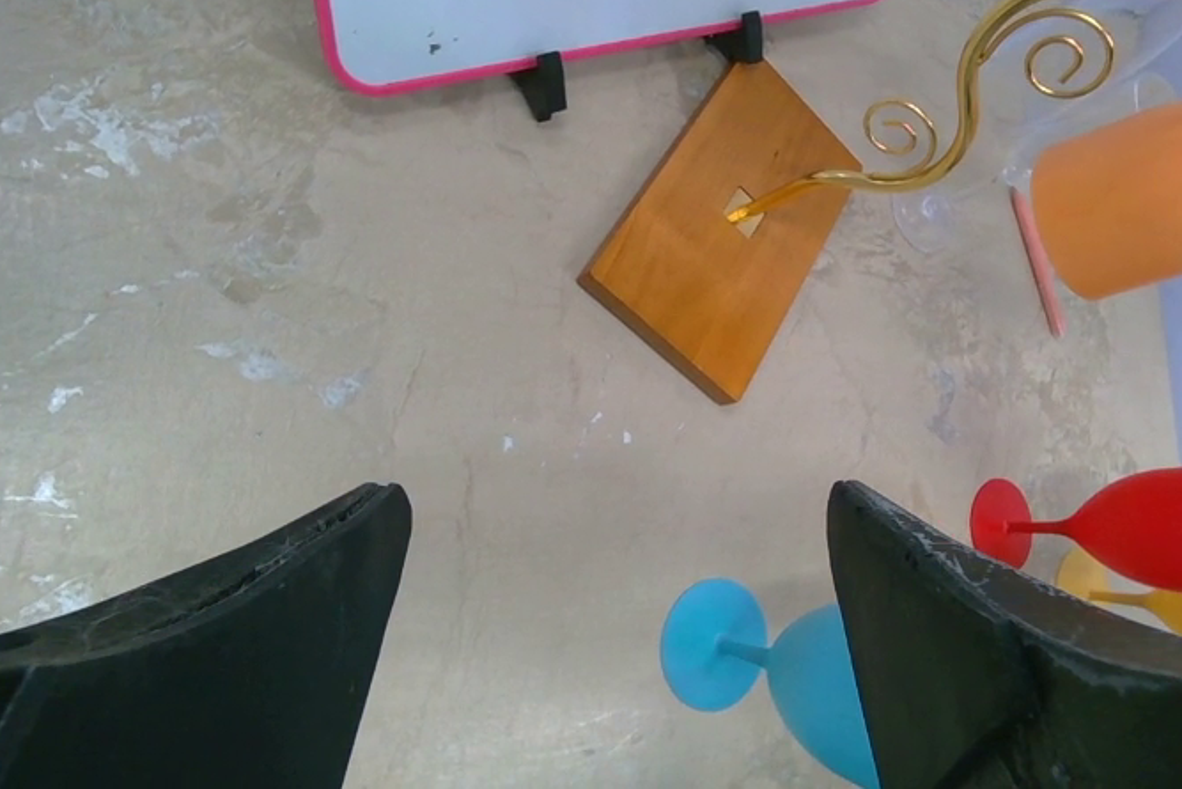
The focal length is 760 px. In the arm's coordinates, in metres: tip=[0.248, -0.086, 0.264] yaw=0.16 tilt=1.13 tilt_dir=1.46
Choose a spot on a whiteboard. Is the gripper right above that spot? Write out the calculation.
Whiteboard: at (442, 9)
Going straight down, the gripper lands at: (369, 523)
Gap right in the picture ≈ 0.000 m
Gap up in the picture ≈ 0.239 m
Picture right, in the arm's axes = (cos(yaw), sin(yaw)) = (cos(0.16), sin(0.16)) = (0.987, 0.159)
Picture up, in the arm's axes = (-sin(yaw), cos(yaw)) = (-0.159, 0.987)
Move = gap right × picture right + gap up × picture up = 0.000 × (0.987, 0.159) + 0.239 × (-0.159, 0.987) = (-0.038, 0.236) m
Target = tip + move = (0.248, -0.086) + (-0.038, 0.236) = (0.210, 0.150) m
Length of the move = √((-0.038)² + 0.236²) = 0.239 m
Lined up (within 0.02 m)? 0.239 ≥ 0.02, so no
